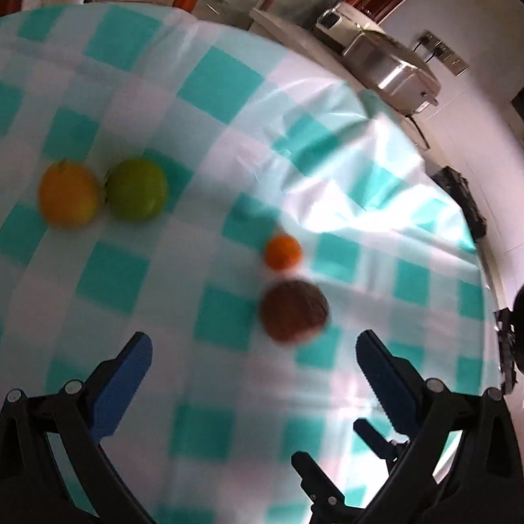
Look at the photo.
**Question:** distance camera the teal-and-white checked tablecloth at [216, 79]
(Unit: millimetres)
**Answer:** approx. 162mm

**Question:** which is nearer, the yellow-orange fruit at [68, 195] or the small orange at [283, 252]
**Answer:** the yellow-orange fruit

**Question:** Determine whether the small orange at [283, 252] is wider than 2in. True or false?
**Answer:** false

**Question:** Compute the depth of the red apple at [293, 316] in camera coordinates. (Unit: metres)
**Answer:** approx. 0.209m

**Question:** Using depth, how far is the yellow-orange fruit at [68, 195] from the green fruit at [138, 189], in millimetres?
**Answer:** approx. 61mm

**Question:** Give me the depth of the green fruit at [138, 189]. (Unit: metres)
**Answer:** approx. 0.183m

